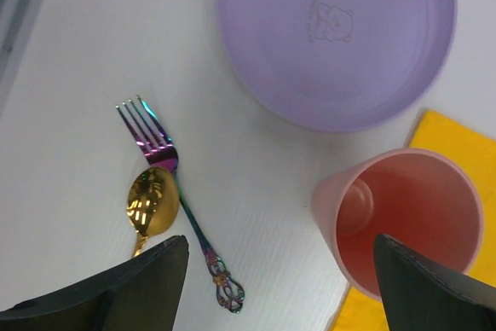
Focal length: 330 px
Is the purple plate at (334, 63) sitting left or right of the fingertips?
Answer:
Right.
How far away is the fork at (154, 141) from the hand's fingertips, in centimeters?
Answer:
18.6 cm.
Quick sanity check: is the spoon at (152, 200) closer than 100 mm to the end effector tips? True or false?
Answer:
False.
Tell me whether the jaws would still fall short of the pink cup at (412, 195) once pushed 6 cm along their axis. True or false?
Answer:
True.
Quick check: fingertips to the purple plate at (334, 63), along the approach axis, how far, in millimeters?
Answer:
201 mm.
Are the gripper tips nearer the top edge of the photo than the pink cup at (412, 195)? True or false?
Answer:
False.
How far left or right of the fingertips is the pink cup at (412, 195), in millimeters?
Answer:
Right 96 mm.
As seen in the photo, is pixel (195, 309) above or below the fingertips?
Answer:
Below.
